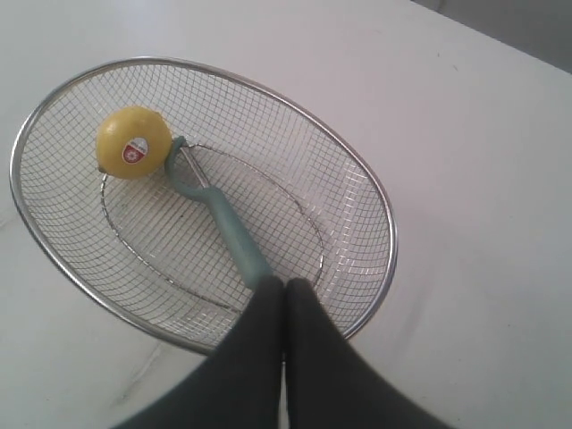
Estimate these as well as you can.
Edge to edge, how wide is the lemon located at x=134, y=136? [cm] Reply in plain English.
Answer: Side to side, the width of the lemon located at x=134, y=136 is about 5.9cm.
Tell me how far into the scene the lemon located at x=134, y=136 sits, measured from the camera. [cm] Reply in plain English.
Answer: Looking through the camera, the lemon located at x=134, y=136 is about 34.5cm away.
